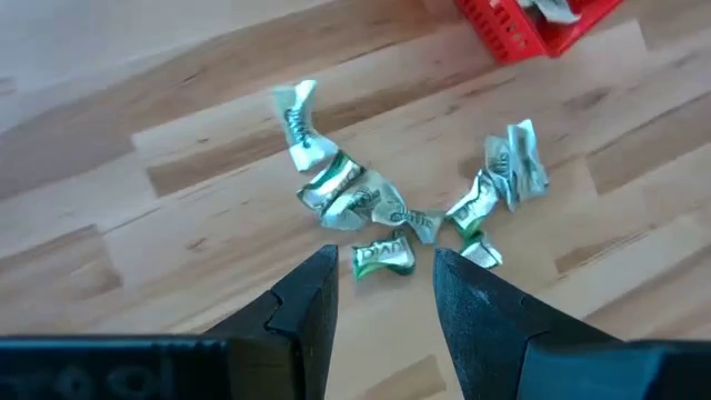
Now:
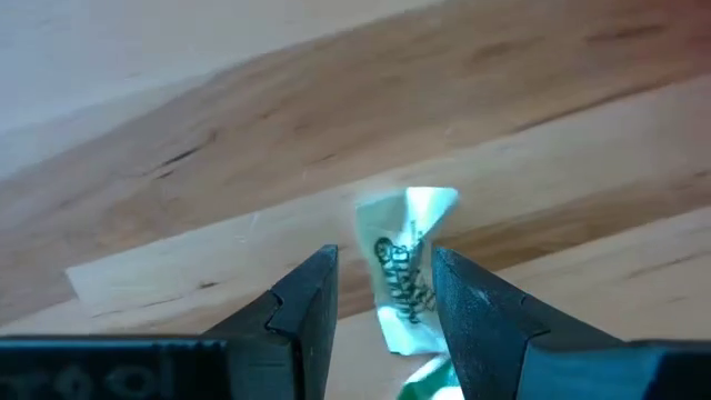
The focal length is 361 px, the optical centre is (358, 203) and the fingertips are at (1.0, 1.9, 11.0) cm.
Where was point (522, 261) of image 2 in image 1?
[354, 122]
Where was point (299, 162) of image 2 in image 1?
[244, 78]
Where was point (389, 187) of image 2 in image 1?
[287, 88]
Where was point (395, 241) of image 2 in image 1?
[293, 109]
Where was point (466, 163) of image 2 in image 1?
[319, 77]
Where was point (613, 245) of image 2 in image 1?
[396, 113]
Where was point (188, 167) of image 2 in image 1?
[193, 83]
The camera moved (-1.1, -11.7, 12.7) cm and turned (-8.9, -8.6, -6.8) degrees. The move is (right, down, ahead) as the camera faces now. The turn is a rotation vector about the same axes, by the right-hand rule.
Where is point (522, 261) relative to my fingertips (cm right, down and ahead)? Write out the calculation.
Match in image 1: (354, 122)
Lens distortion: small
Without the rotation = (354, 122) rotated by (8.9, 8.6, 6.8) degrees = (423, 63)
Parallax in y = 63 − 261 = -198 px
Pixels from centre = 63 − 203 = -140 px
Depth = (focal length × move down − pixels from centre × move ahead) ÷ parallax = (361 × (-11.7) − (-140) × 12.7) ÷ (-198) = (-4223.7 − (-1778)) ÷ (-198) = -2445.7 ÷ (-198) = 12.4 cm
Right of the camera = (x − centre x) × depth ÷ focal length = (522 − 358) × 12.4 ÷ 361 = 5.6 cm
Down from the camera = (y − centre y) × depth ÷ focal length = (261 − 203) × 12.4 ÷ 361 = 2.0 cm
Offset = (right, down, depth) − fingertips = (5.6, 2.0, 12.4) − (1.0, 1.9, 11.0) = (4.6, 0.1, 1.4) cm
Would the fingertips close on that exact spot? maybe
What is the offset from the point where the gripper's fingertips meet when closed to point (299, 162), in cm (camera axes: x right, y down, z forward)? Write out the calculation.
Match in image 1: (244, 78)
Lens distortion: small
Without the rotation = (244, 78) rotated by (8.9, 8.6, 6.8) degrees = (315, 6)
Parallax in y = 6 − 162 = -156 px
Pixels from centre = 6 − 203 = -197 px
Depth = (focal length × move down − pixels from centre × move ahead) ÷ parallax = (361 × (-11.7) − (-197) × 12.7) ÷ (-156) = (-4223.7 − (-2501.9)) ÷ (-156) = -1721.8 ÷ (-156) = 11.0 cm
Right of the camera = (x − centre x) × depth ÷ focal length = (299 − 358) × 11.0 ÷ 361 = -1.8 cm
Down from the camera = (y − centre y) × depth ÷ focal length = (162 − 203) × 11.0 ÷ 361 = -1.2 cm
Offset = (right, down, depth) − fingertips = (-1.8, -1.2, 11.0) − (1.0, 1.9, 11.0) = (-2.8, -3.1, 0.0) cm
Would the fingertips close on that exact spot? no
